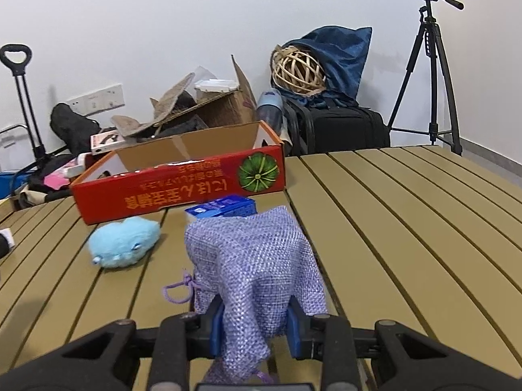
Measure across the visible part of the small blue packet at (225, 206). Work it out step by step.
Physical size ~ 8.6 cm
Opposite edges: (187, 208), (255, 205)
Size in pixels = sqrt((255 - 187)**2 + (208 - 205)**2) = 68 px
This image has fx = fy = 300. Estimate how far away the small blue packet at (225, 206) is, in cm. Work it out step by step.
Distance = focal length * physical size / size in pixels = 300 * 8.6 / 68 = 37.9 cm
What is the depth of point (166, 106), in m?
0.750
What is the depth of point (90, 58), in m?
0.914
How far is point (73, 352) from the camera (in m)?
0.067
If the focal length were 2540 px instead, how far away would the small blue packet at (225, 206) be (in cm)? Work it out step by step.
Distance = focal length * physical size / size in pixels = 2540 * 8.6 / 68 = 321.2 cm
